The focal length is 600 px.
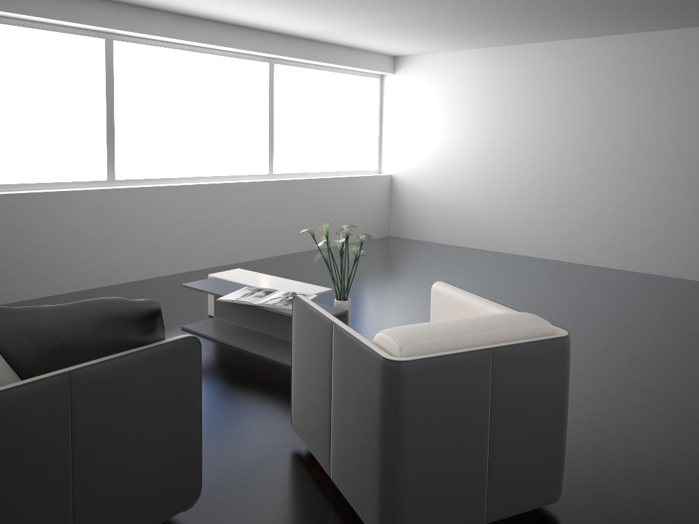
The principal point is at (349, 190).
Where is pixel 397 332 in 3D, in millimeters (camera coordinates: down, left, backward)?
(468, -158, -1972)

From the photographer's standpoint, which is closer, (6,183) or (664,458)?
(664,458)

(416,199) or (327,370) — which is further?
(416,199)

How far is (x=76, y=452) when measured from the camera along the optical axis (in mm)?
1740

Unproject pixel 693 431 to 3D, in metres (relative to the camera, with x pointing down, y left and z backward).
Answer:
(1.13, -1.61, -2.81)

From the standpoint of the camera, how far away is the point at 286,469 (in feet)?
7.96

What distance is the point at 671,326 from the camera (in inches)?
175

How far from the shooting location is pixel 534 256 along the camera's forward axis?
7098mm

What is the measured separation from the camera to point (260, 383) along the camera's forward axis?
10.7ft

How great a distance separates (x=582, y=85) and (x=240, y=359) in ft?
16.1

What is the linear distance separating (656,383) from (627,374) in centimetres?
16

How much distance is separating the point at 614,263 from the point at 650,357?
290cm

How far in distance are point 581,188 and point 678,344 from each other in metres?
2.88

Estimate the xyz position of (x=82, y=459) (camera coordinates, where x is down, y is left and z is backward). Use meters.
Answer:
(0.79, 0.78, -1.75)

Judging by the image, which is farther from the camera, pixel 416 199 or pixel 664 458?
pixel 416 199

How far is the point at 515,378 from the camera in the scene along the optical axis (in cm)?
201

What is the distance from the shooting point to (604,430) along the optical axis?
9.22 feet

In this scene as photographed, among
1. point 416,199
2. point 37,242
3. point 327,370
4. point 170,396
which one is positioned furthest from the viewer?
point 416,199

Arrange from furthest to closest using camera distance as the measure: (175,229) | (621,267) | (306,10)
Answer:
1. (621,267)
2. (175,229)
3. (306,10)

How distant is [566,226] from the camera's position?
6.83 metres

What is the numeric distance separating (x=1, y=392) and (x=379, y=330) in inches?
115

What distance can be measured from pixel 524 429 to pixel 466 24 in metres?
4.64

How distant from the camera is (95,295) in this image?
16.6ft
